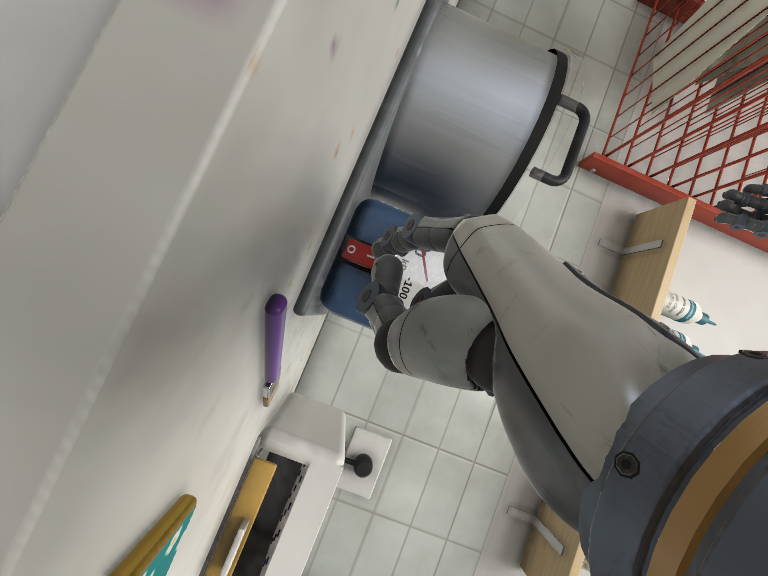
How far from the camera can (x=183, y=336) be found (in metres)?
0.092

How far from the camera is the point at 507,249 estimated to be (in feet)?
0.359

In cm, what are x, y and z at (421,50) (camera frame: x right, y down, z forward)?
(3.1, -19.7, 29.1)

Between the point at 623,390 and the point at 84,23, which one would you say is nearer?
the point at 623,390

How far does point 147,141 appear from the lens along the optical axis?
0.226ft

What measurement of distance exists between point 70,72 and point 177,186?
0.055 metres

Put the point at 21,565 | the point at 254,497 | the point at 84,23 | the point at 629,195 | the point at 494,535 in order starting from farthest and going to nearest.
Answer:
the point at 629,195 → the point at 494,535 → the point at 254,497 → the point at 84,23 → the point at 21,565

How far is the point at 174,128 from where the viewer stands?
0.069 metres

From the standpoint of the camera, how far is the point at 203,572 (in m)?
0.346

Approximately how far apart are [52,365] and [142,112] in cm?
5.1

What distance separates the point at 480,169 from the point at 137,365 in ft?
0.997

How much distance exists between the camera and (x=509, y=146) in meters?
0.304

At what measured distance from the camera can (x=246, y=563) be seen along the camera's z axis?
437mm

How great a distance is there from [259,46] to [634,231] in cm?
87.7

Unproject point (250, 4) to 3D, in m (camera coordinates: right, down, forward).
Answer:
(-0.028, -0.059, 0.073)

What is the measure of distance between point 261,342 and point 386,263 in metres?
0.081

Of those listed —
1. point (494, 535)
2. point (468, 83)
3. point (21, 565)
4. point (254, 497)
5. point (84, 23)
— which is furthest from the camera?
point (494, 535)

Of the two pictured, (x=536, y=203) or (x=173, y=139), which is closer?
(x=173, y=139)

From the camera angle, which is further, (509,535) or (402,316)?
(509,535)

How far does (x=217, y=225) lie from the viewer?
0.280 feet

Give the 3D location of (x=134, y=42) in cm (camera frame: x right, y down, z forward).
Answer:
(-5.0, -4.9, 7.0)

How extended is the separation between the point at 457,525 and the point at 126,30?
81.3cm

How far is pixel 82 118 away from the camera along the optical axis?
0.068m
